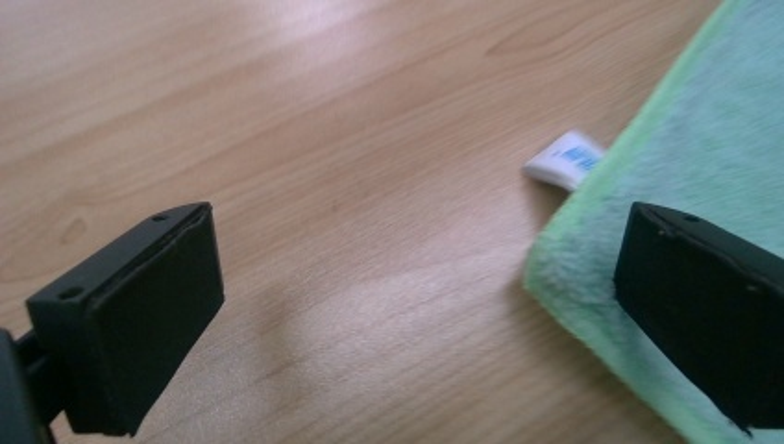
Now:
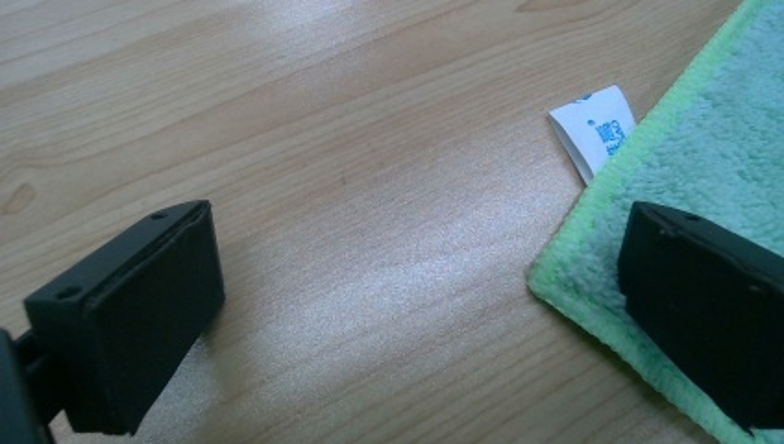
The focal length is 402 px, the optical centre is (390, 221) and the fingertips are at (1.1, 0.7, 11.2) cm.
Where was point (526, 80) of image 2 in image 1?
[490, 116]
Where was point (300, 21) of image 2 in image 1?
[299, 73]
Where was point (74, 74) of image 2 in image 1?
[115, 126]
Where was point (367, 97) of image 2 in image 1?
[355, 135]
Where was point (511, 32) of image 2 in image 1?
[480, 74]
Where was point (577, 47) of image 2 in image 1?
[537, 85]
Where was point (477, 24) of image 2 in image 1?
[451, 68]
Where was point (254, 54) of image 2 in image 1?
[260, 103]
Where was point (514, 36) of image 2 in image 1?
[483, 77]
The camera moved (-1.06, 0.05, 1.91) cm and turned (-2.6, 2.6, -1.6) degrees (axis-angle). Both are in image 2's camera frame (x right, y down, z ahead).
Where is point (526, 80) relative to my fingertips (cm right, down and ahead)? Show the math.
Same point in image 1: (490, 116)
Lens distortion: small
Corrected for the turn = (490, 116) rotated by (2.6, -2.6, 1.6) degrees = (475, 100)
Shift in x = 475 - 526 = -51 px
Pixels from centre = 475 - 390 = 85 px
Depth = (focal length · move right - pixels from centre · move ahead) / shift = (402 · (-1.06) - 85 · 1.91) / (-51) = (-426.12 - 162.35) / (-51) = -588.47 / (-51) = 11.5 cm
Right of the camera = (x - centre x) · depth / focal length = (526 - 390) · 11.5 / 402 = 3.9 cm
Down from the camera = (y - centre y) · depth / focal length = (80 - 221) · 11.5 / 402 = -4.0 cm
Offset = (right, down, depth) - fingertips = (3.9, -4.0, 11.5) - (1.1, 0.7, 11.2) = (2.8, -4.7, 0.3) cm
Would closing now pinch that exact spot? no
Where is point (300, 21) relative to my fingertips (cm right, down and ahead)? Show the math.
Same point in image 1: (299, 73)
Lens distortion: small
Corrected for the turn = (299, 73) rotated by (2.6, -2.6, 1.6) degrees = (282, 47)
Shift in y = 47 - 21 = 26 px
Pixels from centre = 47 - 221 = -174 px
Depth = (focal length · move down - pixels from centre · move ahead) / shift = (402 · 0.05 - (-174) · 1.91) / 26 = (20.1 - (-332.34)) / 26 = 352.44 / 26 = 13.6 cm
Right of the camera = (x - centre x) · depth / focal length = (300 - 390) · 13.6 / 402 = -3.0 cm
Down from the camera = (y - centre y) · depth / focal length = (21 - 221) · 13.6 / 402 = -6.8 cm
Offset = (right, down, depth) - fingertips = (-3.0, -6.8, 13.6) - (1.1, 0.7, 11.2) = (-4.1, -7.5, 2.4) cm
Would closing now pinch that exact spot? no
